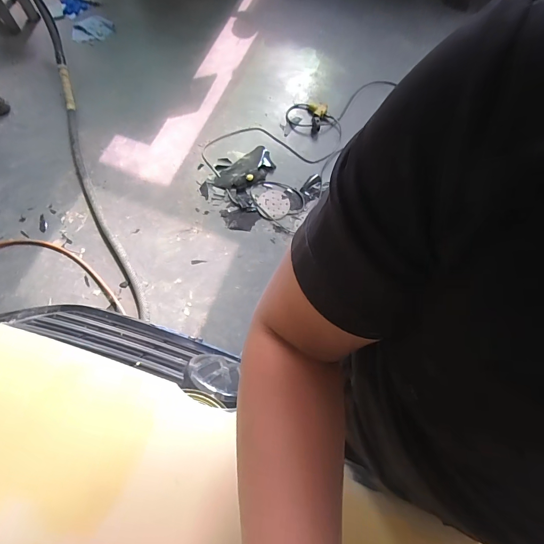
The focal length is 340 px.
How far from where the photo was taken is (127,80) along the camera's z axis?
151.5 cm

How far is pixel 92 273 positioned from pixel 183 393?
104.4 cm

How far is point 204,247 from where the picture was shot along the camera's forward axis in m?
1.389

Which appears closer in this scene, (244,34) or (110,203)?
(110,203)

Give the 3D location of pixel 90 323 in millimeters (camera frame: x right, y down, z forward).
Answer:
(-401, 113, 727)

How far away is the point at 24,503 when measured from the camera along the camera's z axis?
391 mm

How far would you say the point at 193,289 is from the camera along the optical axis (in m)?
1.348

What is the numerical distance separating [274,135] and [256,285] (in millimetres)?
738

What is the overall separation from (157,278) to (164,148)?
67.9 cm

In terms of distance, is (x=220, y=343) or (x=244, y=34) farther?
(x=244, y=34)

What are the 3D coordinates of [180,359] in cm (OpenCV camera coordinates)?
(-19.1, 17.9, 70.2)

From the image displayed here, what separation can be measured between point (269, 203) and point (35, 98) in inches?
51.83

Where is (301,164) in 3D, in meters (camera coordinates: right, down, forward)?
(0.136, -0.502, 1.532)

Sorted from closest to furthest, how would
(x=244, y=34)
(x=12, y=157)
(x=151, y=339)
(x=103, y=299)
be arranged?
(x=151, y=339) → (x=103, y=299) → (x=12, y=157) → (x=244, y=34)

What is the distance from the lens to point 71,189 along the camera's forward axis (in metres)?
1.400

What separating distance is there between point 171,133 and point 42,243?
2.572ft

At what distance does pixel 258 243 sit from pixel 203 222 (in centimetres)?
25.3

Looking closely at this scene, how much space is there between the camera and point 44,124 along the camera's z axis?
59.55 inches

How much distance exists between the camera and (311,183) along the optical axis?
1504 millimetres

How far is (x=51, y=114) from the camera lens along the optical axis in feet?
5.029

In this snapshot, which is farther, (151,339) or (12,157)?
(12,157)

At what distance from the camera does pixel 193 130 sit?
1.615 metres

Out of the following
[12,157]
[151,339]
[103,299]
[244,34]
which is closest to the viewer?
[151,339]
